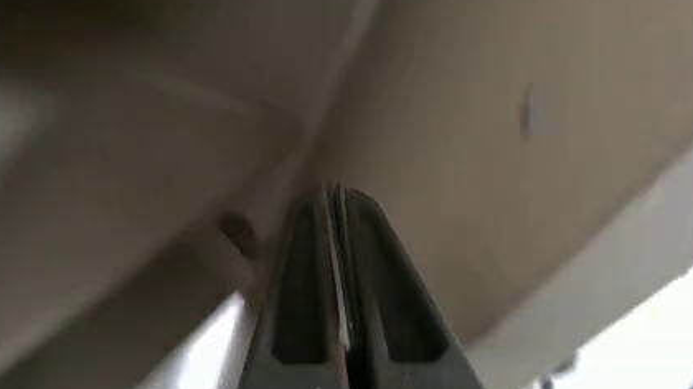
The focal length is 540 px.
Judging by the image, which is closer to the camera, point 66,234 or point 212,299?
point 66,234

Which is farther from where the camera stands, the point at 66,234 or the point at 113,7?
the point at 113,7

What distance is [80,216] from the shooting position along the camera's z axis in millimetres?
364

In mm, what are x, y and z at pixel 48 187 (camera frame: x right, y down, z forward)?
(-215, -6, 370)

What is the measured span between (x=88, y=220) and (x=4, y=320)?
0.310 ft

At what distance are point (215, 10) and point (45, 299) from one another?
11.89 inches

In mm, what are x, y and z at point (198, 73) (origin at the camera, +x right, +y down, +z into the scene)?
(-146, -119, 525)

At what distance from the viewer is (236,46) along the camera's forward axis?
0.500m

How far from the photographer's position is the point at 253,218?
1.779ft

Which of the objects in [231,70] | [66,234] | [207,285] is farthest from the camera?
[207,285]

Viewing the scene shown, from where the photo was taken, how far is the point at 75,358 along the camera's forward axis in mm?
543

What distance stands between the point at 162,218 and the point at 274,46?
0.624ft

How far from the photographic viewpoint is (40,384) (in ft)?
1.663

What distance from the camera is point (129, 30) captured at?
53.5 centimetres

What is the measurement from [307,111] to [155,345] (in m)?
0.329

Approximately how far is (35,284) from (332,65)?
285 mm

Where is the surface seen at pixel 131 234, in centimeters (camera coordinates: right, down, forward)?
(-15.4, 2.9, 37.1)

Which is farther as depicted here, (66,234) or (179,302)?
(179,302)

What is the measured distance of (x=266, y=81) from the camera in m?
0.504

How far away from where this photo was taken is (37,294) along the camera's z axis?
312 mm

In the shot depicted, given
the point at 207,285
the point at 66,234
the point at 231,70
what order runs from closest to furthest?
the point at 66,234 → the point at 231,70 → the point at 207,285

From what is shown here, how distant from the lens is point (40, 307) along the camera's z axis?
0.306 metres

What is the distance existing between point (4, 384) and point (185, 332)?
200mm
